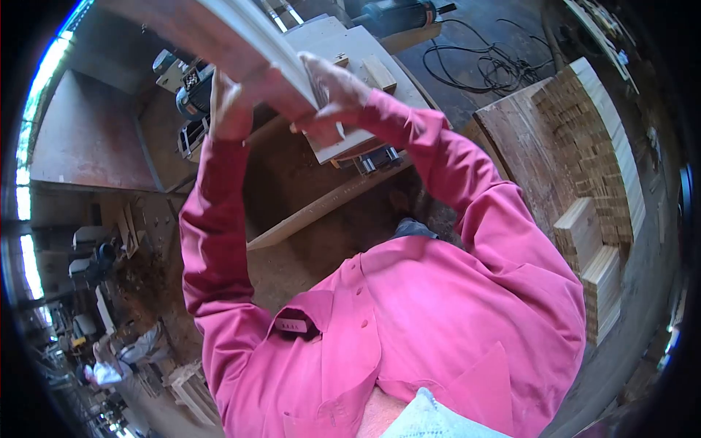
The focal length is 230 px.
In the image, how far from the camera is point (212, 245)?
265mm

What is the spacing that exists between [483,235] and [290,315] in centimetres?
29.6

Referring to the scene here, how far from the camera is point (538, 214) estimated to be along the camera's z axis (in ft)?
2.281

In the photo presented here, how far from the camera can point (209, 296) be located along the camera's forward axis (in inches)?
10.49

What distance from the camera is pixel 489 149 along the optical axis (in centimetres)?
79.8

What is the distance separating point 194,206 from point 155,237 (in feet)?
7.821

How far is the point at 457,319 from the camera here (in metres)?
0.202

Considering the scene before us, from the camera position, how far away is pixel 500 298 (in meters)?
0.187

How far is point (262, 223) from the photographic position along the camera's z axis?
5.344 ft

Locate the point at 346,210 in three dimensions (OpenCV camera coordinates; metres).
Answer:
(-0.038, -0.068, 1.503)

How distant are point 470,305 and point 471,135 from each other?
3.100 ft

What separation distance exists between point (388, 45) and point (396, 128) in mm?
1082

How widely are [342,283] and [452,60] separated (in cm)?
197.8

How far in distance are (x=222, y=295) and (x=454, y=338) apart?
0.313 meters

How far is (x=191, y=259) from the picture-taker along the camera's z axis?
26.1cm

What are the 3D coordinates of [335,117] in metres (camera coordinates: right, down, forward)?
(-0.025, -0.153, 0.308)

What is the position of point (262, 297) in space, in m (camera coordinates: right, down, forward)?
(-0.721, 0.620, 1.652)

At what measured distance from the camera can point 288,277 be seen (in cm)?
162.5
